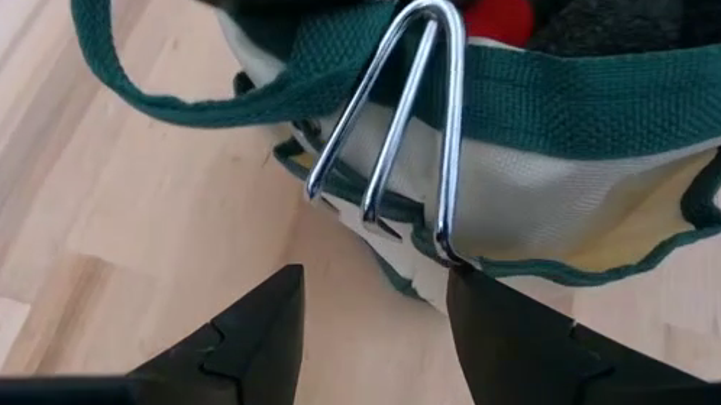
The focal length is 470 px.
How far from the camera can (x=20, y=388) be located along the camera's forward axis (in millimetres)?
34

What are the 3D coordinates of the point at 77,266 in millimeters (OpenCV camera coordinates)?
(-123, 28, 196)

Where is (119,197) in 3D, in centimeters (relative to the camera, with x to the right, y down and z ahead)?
(-11.1, -0.2, 21.0)

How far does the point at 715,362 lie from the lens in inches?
9.13

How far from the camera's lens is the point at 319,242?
21.8 cm

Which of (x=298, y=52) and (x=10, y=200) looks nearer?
(x=298, y=52)

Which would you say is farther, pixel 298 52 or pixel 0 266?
pixel 0 266

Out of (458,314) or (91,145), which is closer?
(458,314)

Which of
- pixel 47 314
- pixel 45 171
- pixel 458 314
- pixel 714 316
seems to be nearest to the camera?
pixel 458 314

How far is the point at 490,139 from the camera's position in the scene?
10.6 cm

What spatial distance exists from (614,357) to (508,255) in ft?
0.220

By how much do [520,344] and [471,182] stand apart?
0.156 feet

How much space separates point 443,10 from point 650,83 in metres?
0.044

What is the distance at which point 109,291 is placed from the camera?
0.640 ft

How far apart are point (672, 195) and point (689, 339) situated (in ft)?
0.490

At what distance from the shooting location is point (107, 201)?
0.683 feet

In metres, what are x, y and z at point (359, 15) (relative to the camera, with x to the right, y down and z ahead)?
(0.000, -0.042, 0.105)

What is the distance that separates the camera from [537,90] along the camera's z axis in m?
0.101

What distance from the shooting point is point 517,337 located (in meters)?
0.073

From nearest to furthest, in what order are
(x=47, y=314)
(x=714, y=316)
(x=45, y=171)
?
(x=47, y=314)
(x=45, y=171)
(x=714, y=316)

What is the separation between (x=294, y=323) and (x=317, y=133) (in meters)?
0.050

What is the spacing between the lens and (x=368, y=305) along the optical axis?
0.212m

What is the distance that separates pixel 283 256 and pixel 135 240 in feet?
0.218
